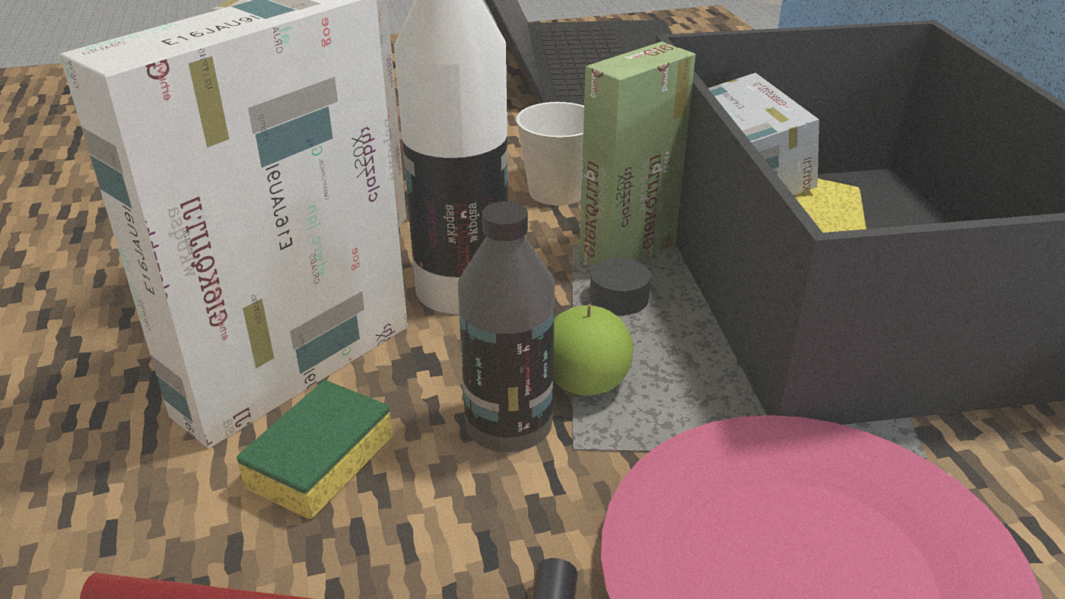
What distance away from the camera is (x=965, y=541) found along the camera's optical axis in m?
0.599

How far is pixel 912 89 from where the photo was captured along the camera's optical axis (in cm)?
99.5

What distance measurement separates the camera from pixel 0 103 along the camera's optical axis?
121.3cm

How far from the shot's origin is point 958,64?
916 millimetres

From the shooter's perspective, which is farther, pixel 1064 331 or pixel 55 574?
pixel 1064 331

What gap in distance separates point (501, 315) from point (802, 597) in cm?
26.0

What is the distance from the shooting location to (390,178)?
724mm

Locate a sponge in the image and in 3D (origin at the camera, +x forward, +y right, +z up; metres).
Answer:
[315, 448], at (0.643, -0.151, -0.104)

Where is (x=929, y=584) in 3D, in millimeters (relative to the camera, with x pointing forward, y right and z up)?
(581, 250, -179)

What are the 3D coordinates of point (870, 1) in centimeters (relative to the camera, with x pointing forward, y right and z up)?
(135.3, 49.6, 43.7)

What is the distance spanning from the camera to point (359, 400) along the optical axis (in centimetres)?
68.4

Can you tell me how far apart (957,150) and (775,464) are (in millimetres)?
458

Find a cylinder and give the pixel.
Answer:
(620, 286)

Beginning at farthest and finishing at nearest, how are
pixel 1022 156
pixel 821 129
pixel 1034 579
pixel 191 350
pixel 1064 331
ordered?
pixel 821 129 > pixel 1022 156 > pixel 1064 331 > pixel 191 350 > pixel 1034 579

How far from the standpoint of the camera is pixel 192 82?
563mm

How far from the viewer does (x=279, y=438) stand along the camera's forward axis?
0.651 m

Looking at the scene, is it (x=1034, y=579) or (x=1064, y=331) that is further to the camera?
(x=1064, y=331)

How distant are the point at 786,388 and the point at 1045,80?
0.641 meters

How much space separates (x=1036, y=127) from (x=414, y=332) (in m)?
0.575
